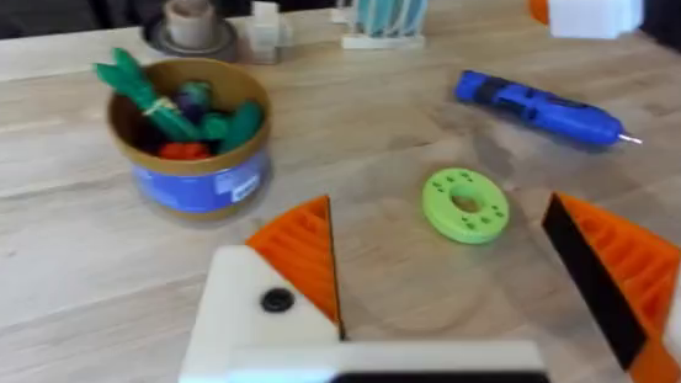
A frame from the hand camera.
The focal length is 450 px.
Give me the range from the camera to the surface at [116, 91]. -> 38.9 centimetres
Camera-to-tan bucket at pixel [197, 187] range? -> 37.4 centimetres
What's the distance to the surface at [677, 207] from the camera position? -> 52.1 centimetres
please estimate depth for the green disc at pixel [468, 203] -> 47.8 centimetres
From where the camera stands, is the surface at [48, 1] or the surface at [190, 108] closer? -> The surface at [190, 108]
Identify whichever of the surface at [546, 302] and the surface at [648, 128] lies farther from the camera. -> The surface at [648, 128]
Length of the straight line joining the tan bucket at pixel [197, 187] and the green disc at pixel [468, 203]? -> 27.6 centimetres
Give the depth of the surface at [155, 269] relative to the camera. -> 39.6 centimetres
